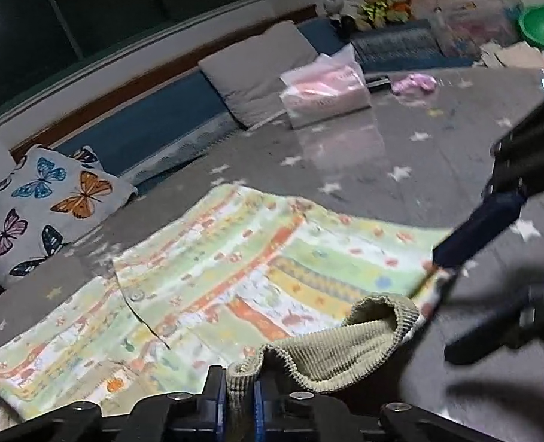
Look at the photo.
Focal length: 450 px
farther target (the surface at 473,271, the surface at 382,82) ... the surface at 382,82
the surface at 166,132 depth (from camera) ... 198.9 centimetres
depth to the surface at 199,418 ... 10.0 centimetres
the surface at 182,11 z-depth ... 280.2 centimetres
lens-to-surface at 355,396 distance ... 20.8 centimetres
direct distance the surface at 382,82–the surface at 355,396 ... 57.9 centimetres
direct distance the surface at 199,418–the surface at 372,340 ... 9.0 centimetres
